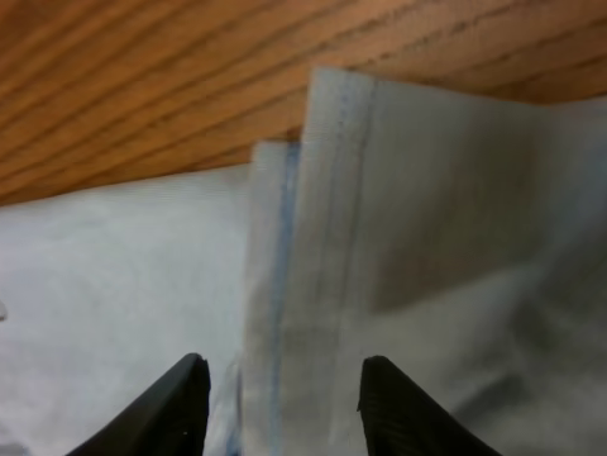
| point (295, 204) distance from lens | 4.9 inches. |
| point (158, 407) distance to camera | 2.6 inches. |
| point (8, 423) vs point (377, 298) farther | Point (8, 423). |
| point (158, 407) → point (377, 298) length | 3.1 inches. |
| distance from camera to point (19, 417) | 8.1 inches. |
